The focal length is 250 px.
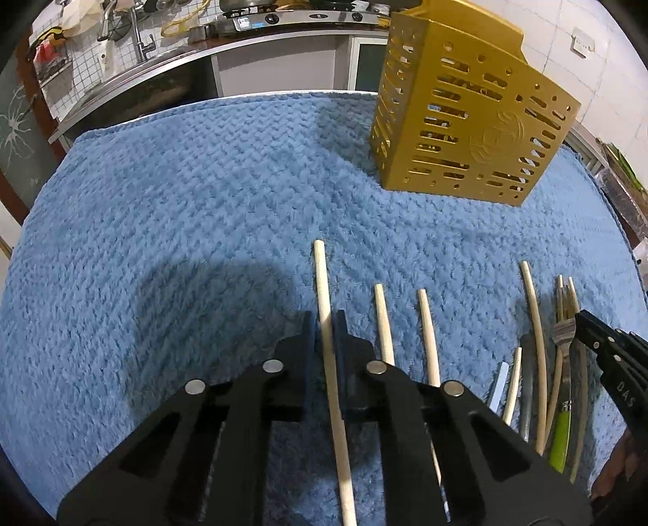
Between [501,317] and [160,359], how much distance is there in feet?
0.69

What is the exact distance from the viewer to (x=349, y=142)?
0.698ft

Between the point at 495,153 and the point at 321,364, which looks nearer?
the point at 321,364

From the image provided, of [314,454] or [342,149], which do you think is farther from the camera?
[342,149]

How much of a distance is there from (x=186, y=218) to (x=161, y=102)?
0.84 m

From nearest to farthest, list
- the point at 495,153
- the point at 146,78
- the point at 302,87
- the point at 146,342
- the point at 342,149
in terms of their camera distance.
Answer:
the point at 146,342
the point at 495,153
the point at 342,149
the point at 146,78
the point at 302,87

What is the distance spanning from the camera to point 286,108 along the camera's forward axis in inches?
9.73

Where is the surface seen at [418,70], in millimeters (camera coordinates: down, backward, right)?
(-103, -102, 52)

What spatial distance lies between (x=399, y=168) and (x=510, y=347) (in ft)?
0.48

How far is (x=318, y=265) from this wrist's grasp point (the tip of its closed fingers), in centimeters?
3.3

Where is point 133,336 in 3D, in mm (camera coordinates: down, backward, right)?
(48, -114, -116)

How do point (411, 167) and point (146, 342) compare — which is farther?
point (411, 167)

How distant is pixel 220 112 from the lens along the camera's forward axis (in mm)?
245

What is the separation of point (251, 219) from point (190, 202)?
5.5 centimetres

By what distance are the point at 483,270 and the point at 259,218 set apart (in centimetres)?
15.9

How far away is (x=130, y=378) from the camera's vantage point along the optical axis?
3.98 inches

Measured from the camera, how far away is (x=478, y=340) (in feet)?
0.41

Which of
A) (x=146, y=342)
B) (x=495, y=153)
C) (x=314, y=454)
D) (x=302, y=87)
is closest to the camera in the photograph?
(x=314, y=454)

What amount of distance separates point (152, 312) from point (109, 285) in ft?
0.17

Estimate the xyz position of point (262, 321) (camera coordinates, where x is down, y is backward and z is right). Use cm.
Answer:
(3.4, -12.7, -3.3)

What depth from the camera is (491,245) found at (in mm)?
161

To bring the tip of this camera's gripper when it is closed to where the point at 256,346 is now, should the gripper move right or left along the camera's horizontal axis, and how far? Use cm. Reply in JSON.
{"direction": "left", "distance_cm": 3.5}

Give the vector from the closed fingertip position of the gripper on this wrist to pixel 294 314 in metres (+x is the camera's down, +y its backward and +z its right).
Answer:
(-0.005, 0.000, -0.016)

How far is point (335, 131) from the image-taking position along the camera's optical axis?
8.74 inches

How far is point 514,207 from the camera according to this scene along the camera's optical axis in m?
0.19

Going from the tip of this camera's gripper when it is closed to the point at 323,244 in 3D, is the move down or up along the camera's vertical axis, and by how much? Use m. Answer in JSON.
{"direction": "up", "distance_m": 0.043}

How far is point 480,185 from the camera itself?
172 millimetres
